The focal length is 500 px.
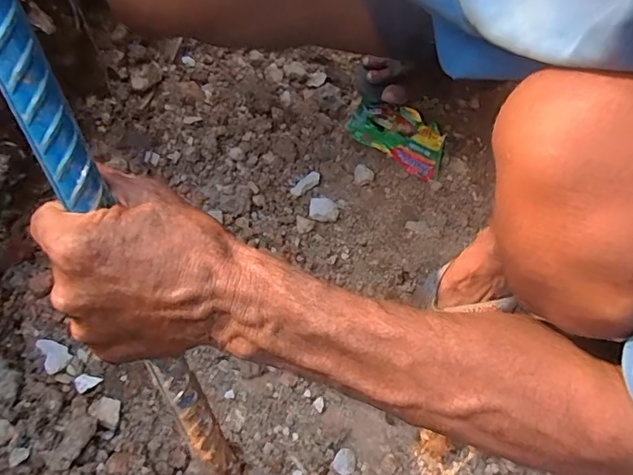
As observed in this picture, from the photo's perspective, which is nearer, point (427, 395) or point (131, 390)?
point (427, 395)

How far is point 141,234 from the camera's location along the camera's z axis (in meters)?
0.250

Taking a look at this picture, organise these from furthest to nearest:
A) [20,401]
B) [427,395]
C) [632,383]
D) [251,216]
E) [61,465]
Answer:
[251,216], [20,401], [61,465], [427,395], [632,383]

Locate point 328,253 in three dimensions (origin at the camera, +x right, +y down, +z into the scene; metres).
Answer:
(0.016, 0.022, 0.669)

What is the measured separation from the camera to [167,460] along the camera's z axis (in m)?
0.538

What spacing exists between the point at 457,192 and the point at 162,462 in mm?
496

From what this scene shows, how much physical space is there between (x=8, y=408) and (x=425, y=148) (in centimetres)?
59.2

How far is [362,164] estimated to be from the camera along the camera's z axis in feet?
2.326

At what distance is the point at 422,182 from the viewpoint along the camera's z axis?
2.270 ft

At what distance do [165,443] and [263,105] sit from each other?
0.468m

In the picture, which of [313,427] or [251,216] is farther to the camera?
[251,216]

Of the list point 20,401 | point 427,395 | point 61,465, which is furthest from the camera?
point 20,401

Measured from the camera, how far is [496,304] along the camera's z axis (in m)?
0.565

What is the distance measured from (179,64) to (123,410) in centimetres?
47.1

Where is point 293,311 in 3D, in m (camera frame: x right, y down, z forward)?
(-0.012, 0.037, 0.252)

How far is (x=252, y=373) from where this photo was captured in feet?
1.962

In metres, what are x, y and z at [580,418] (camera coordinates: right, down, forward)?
(0.121, 0.083, 0.228)

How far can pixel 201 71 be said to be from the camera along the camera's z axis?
72.9cm

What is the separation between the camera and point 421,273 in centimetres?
64.0

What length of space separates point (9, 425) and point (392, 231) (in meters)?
0.483

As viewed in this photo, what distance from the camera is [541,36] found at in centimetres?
20.7

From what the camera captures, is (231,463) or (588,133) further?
(231,463)

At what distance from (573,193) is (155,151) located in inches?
23.89
